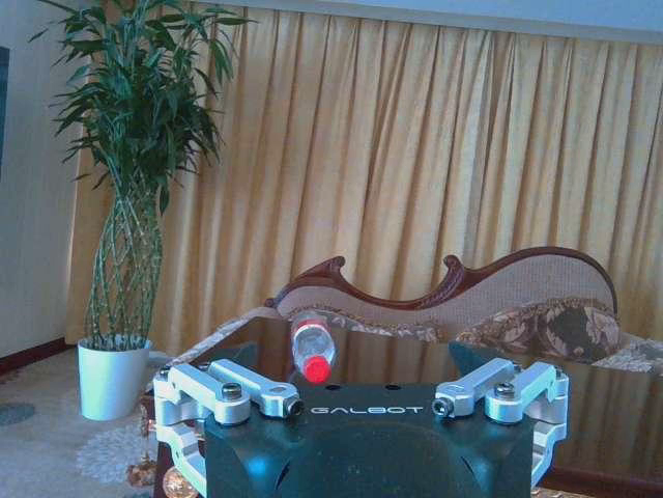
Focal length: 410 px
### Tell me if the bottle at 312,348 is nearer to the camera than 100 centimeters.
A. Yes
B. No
A.

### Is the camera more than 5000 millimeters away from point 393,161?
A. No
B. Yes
A.

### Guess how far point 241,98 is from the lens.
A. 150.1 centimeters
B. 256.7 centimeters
B.

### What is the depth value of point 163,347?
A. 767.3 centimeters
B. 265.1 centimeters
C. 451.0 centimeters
B.

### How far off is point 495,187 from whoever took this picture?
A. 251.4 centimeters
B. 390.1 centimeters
A.

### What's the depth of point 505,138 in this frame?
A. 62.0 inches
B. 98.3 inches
B.

